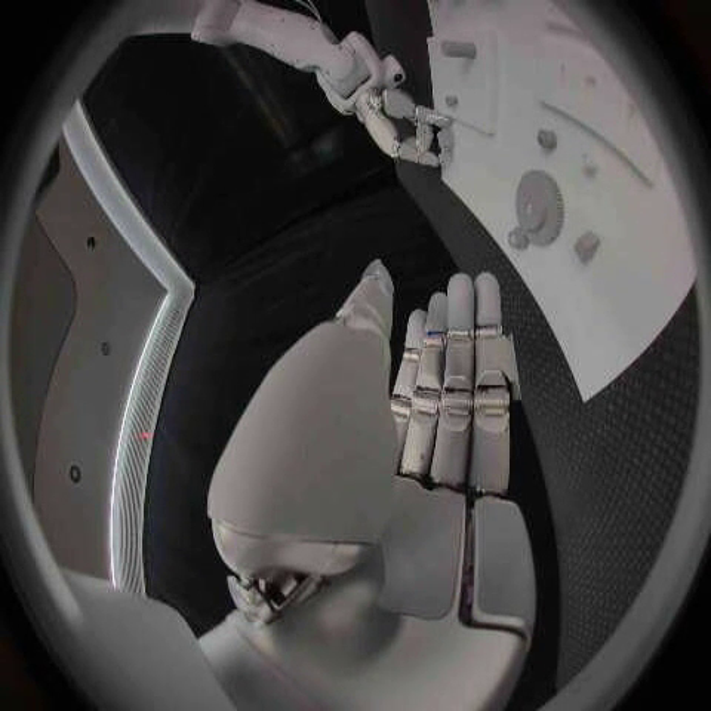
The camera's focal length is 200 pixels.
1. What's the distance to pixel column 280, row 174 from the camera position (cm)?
106.2
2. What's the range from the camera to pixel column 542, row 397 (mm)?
205
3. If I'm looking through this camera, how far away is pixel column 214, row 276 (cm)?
137.3
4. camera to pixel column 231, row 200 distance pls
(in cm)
106.2
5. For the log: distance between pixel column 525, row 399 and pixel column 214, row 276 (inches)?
75.9
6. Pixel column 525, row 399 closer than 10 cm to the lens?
nope
